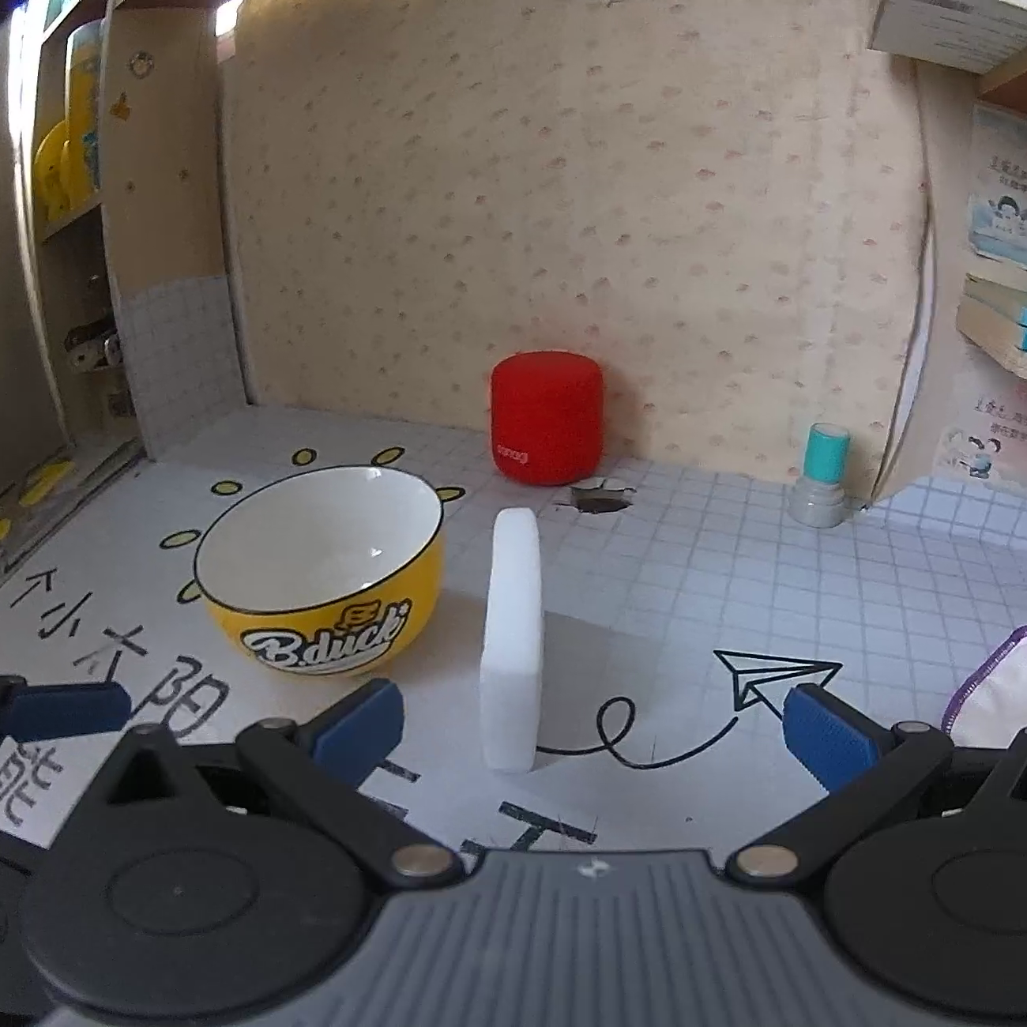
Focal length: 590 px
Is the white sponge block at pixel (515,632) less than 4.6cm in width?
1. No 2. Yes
2
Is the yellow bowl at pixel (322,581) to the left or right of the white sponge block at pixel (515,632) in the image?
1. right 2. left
2
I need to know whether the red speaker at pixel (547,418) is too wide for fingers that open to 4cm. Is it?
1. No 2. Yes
2
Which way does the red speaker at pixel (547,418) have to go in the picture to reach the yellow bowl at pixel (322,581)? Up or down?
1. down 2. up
1
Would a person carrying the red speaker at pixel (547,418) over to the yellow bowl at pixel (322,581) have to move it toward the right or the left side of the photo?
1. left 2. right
1
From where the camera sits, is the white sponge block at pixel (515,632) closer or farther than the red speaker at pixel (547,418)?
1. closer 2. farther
1
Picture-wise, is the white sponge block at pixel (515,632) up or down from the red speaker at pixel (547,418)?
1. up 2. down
2
